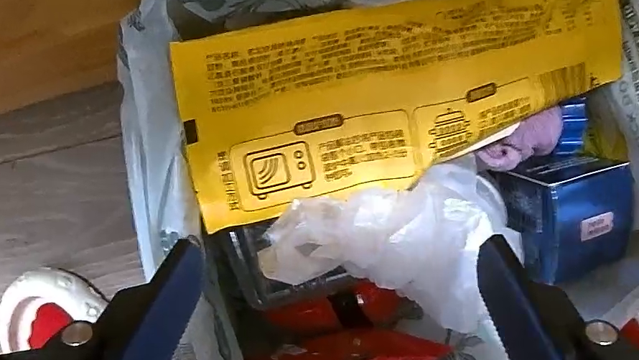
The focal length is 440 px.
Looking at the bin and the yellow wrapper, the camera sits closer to the bin.
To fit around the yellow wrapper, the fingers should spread 68 mm.
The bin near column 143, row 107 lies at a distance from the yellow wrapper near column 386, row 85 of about 89 mm.
